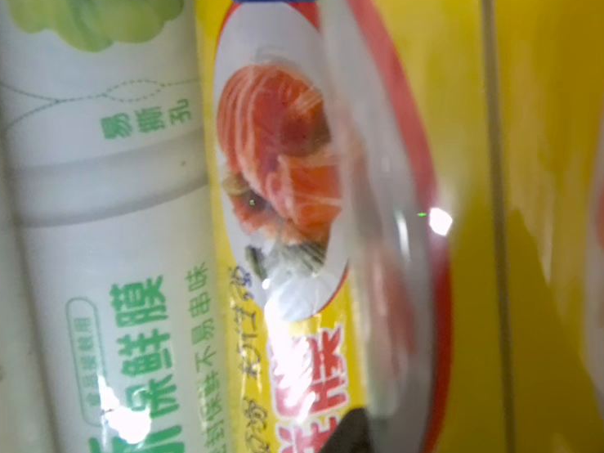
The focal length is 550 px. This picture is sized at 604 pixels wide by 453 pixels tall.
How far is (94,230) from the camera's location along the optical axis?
14.7 centimetres

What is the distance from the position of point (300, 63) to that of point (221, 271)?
0.054m

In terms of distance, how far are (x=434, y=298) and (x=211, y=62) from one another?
8.0cm

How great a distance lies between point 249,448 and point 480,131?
0.406 feet

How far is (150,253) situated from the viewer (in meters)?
0.148

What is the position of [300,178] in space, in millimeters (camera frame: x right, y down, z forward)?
(0, -10, 124)

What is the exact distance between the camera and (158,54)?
13.3 cm

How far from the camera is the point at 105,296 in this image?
0.152m

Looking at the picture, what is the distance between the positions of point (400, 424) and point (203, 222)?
0.083m

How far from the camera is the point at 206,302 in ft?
0.505

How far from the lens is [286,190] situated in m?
0.125

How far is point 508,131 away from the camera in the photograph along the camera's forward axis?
5.6 centimetres

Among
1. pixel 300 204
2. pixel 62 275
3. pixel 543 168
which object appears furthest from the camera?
pixel 62 275

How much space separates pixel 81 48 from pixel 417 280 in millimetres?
99

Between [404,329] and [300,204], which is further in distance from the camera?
[300,204]

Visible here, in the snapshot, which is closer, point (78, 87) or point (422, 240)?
point (422, 240)

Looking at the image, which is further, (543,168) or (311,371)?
(311,371)

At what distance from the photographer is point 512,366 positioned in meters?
0.065

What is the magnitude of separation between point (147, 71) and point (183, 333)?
0.195 ft

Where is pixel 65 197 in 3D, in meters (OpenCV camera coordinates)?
(-0.048, -0.007, 0.145)

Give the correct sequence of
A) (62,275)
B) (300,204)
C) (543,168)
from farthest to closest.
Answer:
(62,275), (300,204), (543,168)

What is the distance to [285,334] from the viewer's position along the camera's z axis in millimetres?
139

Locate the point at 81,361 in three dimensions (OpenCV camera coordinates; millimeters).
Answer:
(-47, 27, 159)
